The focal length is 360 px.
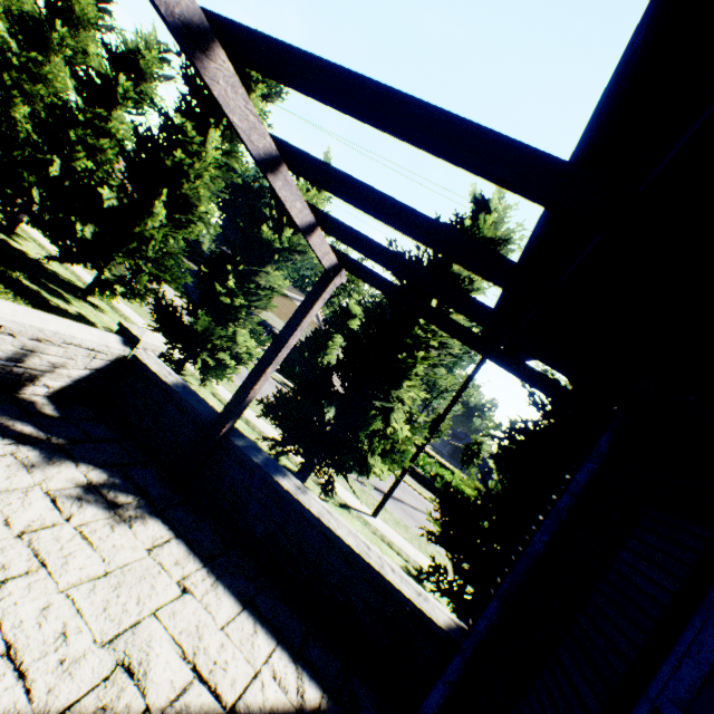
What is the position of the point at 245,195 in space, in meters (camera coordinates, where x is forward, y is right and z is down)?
(61.44, -19.10, -27.74)

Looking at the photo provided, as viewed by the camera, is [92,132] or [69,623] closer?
[69,623]

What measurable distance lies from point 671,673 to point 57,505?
3.76m

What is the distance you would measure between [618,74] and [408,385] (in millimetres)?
9516

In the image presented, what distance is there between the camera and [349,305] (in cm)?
3291

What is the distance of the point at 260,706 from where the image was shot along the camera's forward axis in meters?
2.35

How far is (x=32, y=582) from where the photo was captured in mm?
2135

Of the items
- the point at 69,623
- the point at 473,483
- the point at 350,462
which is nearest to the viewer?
the point at 69,623

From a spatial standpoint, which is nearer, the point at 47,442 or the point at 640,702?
the point at 640,702

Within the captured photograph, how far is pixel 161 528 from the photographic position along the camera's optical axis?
3.21 meters

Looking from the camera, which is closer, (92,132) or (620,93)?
(620,93)

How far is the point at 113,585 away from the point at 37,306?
1005 cm

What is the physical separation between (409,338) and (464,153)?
803 centimetres

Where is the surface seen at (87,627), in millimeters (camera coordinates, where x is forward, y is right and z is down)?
(2111, -1593, 1600)

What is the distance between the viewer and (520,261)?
2.16 metres

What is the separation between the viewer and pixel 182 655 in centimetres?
232

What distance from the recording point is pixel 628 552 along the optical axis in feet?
6.56

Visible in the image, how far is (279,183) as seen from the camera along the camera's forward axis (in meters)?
2.54

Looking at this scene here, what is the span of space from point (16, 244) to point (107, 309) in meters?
4.35

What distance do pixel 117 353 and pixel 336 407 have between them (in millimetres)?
5643

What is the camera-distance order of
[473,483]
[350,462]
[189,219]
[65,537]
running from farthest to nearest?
1. [189,219]
2. [473,483]
3. [350,462]
4. [65,537]

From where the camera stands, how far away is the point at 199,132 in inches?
531

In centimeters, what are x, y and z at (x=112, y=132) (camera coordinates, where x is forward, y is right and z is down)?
(1492, -1024, -940)
